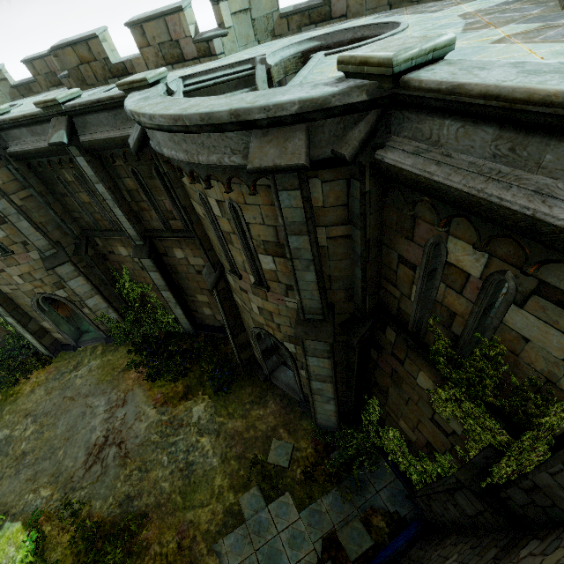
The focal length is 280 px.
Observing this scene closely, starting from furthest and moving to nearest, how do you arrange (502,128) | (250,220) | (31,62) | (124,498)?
1. (31,62)
2. (124,498)
3. (250,220)
4. (502,128)

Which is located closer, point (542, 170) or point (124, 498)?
point (542, 170)

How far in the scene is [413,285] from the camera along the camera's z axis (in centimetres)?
514

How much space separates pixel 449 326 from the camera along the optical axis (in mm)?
4805

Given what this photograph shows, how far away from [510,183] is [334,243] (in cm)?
304

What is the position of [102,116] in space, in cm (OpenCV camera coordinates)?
(-513, -472, 806)

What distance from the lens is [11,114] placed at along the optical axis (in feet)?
30.1

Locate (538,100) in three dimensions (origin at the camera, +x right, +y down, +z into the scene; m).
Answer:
(2.02, -1.42, 2.21)

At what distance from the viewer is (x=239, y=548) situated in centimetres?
854

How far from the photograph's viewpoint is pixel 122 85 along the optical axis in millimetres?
6969

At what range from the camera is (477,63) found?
294cm

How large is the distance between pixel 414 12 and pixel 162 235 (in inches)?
414

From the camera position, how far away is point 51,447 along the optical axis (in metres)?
12.0

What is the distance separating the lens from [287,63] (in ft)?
26.9

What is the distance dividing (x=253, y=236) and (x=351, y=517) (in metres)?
8.82

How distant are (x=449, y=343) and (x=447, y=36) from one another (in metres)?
4.06

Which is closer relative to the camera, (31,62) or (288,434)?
(288,434)

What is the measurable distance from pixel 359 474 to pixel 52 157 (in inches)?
587

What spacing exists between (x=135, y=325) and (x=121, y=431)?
584 centimetres

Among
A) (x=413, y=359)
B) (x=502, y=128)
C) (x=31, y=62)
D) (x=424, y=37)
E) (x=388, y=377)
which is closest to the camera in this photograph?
(x=502, y=128)

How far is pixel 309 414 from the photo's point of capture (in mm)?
10984

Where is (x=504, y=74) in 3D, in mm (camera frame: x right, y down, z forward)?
(2003, -1869, 2539)
